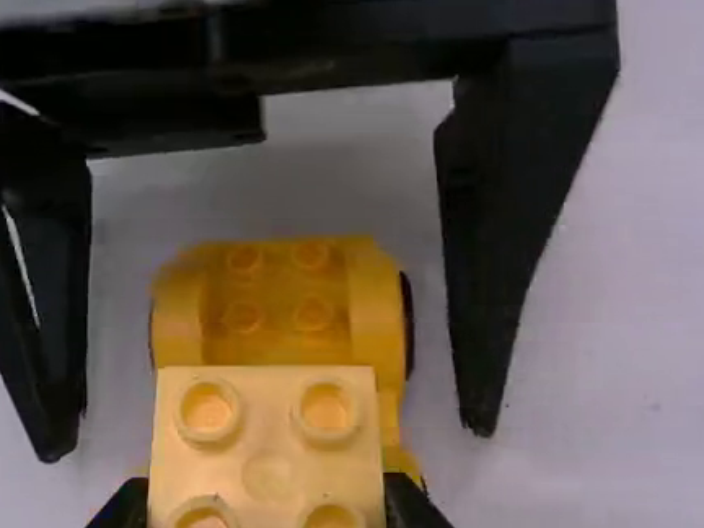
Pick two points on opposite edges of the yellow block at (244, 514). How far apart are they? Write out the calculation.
Actual size ~ 3.1 cm
Edge pixels: (149, 514), (383, 514)
Size in pixels = 383 - 149 = 234 px
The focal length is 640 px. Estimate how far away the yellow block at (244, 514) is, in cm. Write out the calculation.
Distance = focal length * actual size / size in pixels = 640 * 3.1 / 234 = 8.5 cm
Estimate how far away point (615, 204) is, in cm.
18.1
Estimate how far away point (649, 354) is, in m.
0.159
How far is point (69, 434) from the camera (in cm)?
14.6
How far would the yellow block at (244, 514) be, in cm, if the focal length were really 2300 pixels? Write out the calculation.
Distance = focal length * actual size / size in pixels = 2300 * 3.1 / 234 = 30.5 cm
